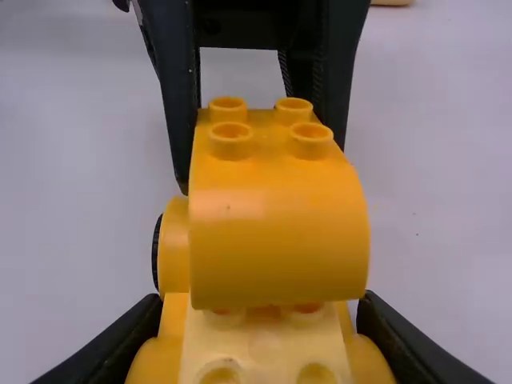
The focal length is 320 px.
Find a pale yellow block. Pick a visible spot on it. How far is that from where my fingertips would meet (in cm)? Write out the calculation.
Where the fingertips would meet: pixel (259, 310), depth ≈ 9.5 cm
Pale yellow block: pixel (270, 344), depth ≈ 6.2 cm
Forward = object depth - fingertip depth = 6.2 - 9.5 = -3.3 cm
Right of the fingertips ≈ 0.2 cm
Down from the fingertips ≈ -0.6 cm
Distance = sqrt(forward^2 + right^2 + down^2) = sqrt((-3.3)^2 + 0.2^2 + (-0.6)^2) = 3.4 cm
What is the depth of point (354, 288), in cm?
6.0
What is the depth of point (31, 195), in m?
0.142
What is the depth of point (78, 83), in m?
0.216
